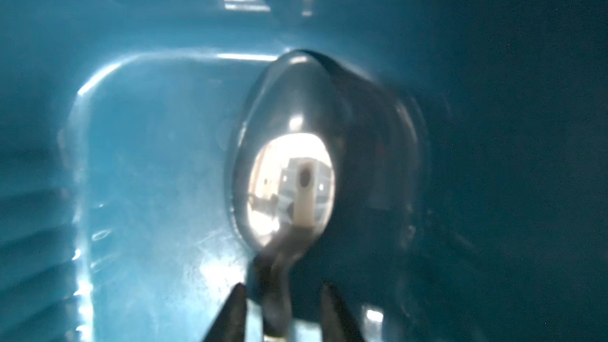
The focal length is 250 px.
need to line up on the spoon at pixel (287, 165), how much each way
right: 0.3 cm, up: 5.3 cm

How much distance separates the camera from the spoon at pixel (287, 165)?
roughly 7.2 cm

